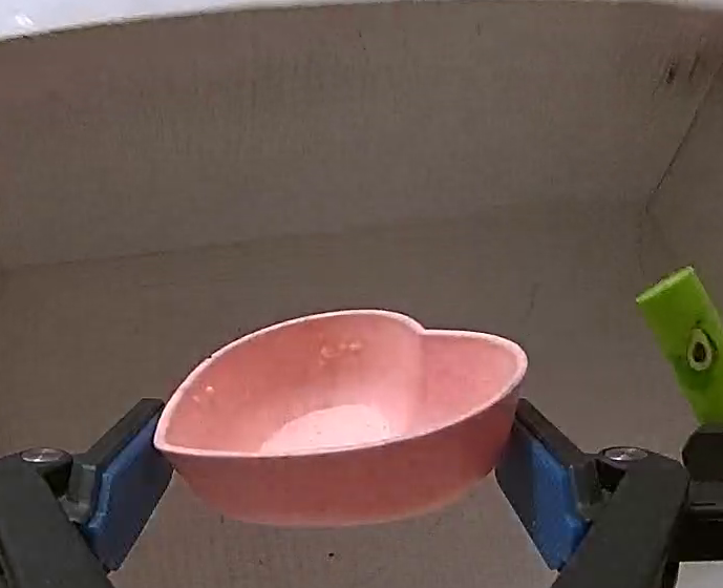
If I'm looking through this camera, how far away is pixel (692, 426), in centimetres?
Answer: Its depth is about 27.5cm.
closest to cam between pixel (631, 154) and pixel (357, 368)?
Answer: Going with pixel (357, 368).
Pixel (370, 328) vs pixel (548, 397), which is nearer the lens?
Answer: Pixel (370, 328), it seems.
Tell me the distance from the viewpoint to pixel (699, 72). (Unit: centimetres)
Answer: Maybe 26.6cm.
Looking at this photo, what's the depth of pixel (325, 423), in centimetres?
Answer: 15.3cm.
